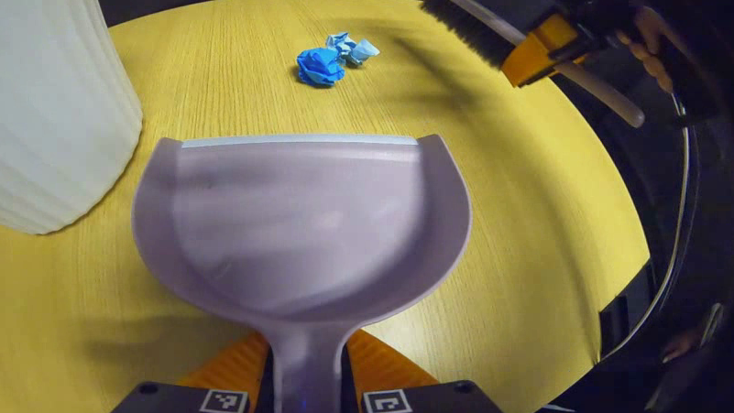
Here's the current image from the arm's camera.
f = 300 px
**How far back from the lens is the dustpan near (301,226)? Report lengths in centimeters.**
16.2 cm.

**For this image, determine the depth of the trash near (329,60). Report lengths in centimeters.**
21.8 cm.

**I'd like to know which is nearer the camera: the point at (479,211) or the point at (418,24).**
The point at (479,211).

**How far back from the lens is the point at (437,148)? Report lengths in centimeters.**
18.7 cm.

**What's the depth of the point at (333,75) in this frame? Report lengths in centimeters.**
23.2 cm.

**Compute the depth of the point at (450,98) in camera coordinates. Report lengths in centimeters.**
28.9 cm.

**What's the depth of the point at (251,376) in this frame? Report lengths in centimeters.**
8.0 cm.

